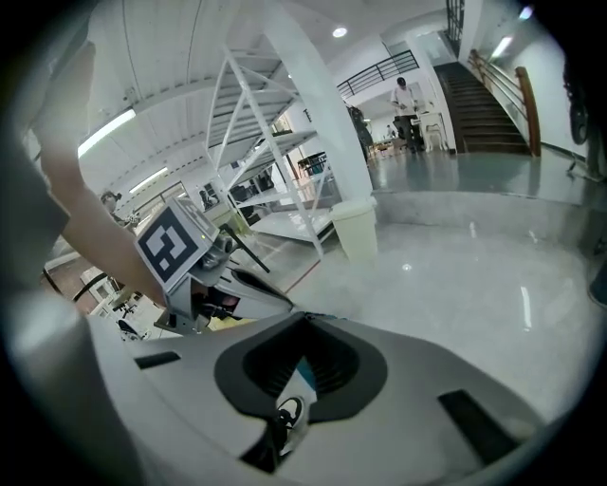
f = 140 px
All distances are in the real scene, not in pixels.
| measured distance point (337, 168) to point (393, 294) | 1069 millimeters |
| nearest pick (point (418, 330), point (393, 294)) | point (418, 330) |
| point (377, 179) rearward offset from point (229, 284) | 1421 millimeters |
| deeper of point (430, 248) and point (399, 237) | point (399, 237) |
| point (337, 168) z distance from camera | 1174 millimeters |
